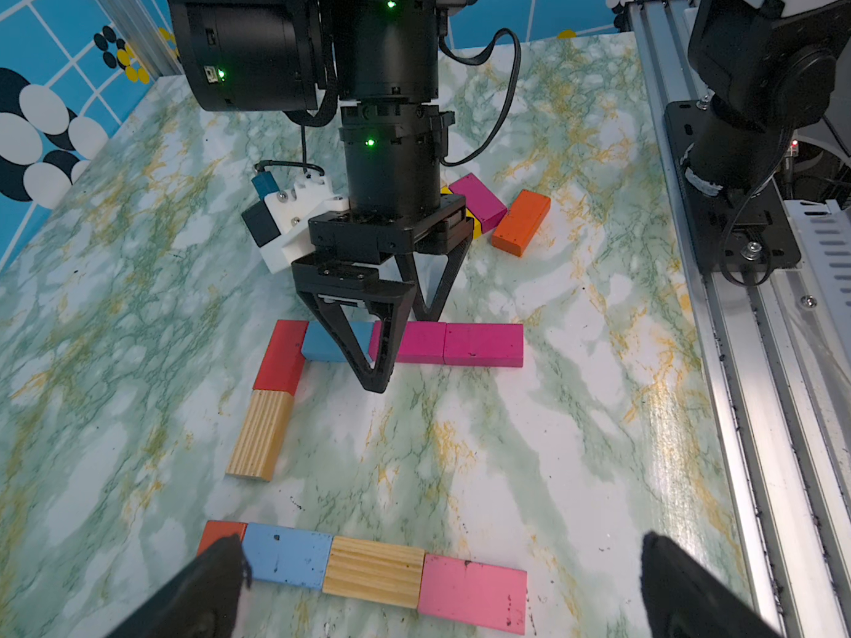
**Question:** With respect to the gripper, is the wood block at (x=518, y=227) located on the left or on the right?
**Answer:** right

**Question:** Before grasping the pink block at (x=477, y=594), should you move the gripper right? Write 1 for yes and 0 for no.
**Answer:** 1

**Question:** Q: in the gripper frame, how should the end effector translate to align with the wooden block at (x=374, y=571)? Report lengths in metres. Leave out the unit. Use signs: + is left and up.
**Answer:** 0.035, -0.148

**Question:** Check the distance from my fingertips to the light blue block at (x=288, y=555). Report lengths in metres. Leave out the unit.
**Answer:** 0.205

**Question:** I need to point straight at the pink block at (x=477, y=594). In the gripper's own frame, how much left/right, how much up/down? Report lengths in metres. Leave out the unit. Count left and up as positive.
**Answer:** -0.025, -0.145

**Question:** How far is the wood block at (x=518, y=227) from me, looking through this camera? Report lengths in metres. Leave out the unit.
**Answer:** 0.366

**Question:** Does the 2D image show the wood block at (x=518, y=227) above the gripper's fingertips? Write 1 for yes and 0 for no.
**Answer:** 1

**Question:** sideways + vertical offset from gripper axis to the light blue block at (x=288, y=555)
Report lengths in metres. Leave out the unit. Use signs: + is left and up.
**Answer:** 0.090, -0.150

